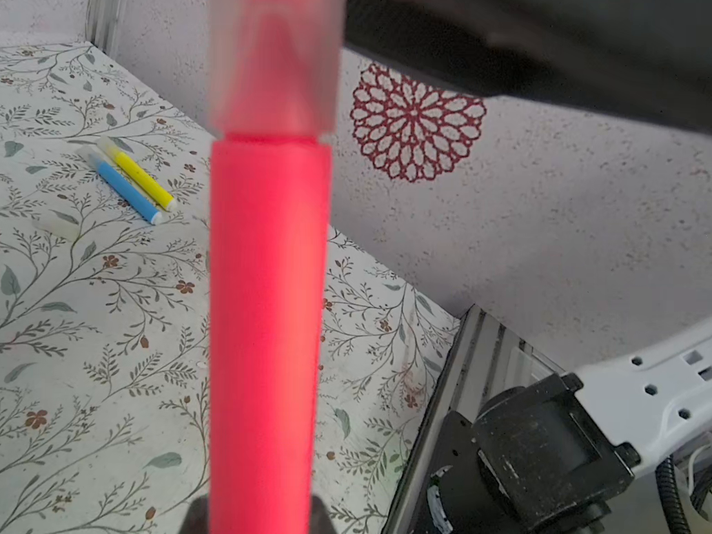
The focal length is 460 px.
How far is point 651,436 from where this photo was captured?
329 mm

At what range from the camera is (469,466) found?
0.39 metres

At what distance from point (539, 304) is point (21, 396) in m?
0.59

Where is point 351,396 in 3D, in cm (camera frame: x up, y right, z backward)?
(-11.7, -1.0, -45.7)

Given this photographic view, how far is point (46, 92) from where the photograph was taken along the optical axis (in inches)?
21.16

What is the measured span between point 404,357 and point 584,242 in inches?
9.91

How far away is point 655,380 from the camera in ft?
1.12

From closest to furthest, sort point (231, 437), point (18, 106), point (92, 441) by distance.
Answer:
1. point (231, 437)
2. point (92, 441)
3. point (18, 106)

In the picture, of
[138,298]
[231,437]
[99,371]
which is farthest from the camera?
[138,298]

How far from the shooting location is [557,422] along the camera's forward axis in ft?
1.11

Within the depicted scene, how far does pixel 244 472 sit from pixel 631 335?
66.0 cm

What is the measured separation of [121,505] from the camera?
28.4cm

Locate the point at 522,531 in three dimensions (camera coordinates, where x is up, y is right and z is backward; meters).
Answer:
(-0.177, 0.113, -0.368)

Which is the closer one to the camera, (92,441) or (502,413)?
(92,441)

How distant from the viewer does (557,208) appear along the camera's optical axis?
60.4cm

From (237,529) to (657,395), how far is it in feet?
1.11

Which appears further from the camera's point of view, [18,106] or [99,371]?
[18,106]

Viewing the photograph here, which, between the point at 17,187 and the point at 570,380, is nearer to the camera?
the point at 570,380

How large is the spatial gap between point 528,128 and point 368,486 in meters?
0.41

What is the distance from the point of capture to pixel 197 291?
1.453ft

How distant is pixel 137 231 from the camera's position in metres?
0.45

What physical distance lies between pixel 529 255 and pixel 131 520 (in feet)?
1.74

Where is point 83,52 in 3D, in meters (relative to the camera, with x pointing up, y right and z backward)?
(0.316, -0.427, -0.650)
